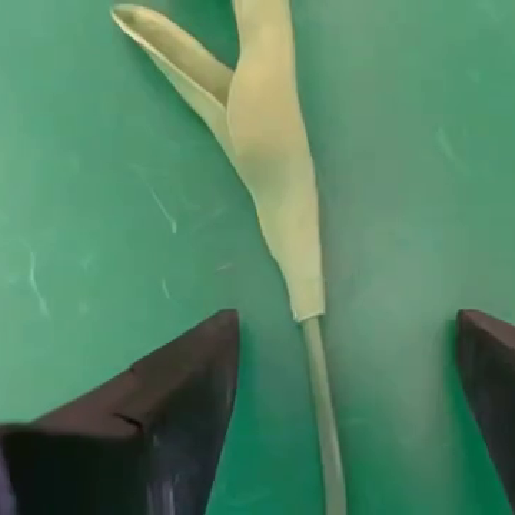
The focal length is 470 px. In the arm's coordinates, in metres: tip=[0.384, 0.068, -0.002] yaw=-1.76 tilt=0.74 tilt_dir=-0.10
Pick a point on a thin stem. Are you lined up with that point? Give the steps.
Thin stem: pixel (321, 394)
Where the gripper would land if it went straight down: (349, 336)
Error right in the picture ≈ -0.007 m
Error up in the picture ≈ -0.013 m
Picture right, in the arm's axes = (cos(yaw), sin(yaw)) = (cos(-1.76), sin(-1.76)) = (-0.188, -0.982)
Picture up, in the arm's axes = (-sin(yaw), cos(yaw)) = (0.982, -0.188)
Move = error right × picture right + error up × picture up = -0.007 × (-0.188, -0.982) + (-0.013) × (0.982, -0.188) = (-0.011, 0.009) m
New position = tip + move = (0.384, 0.068) + (-0.011, 0.009) = (0.373, 0.077) m
Distance to move = √((-0.011)² + 0.009²) = 0.014 m
Lined up (within 0.02 m)? 0.014 < 0.02, so yes
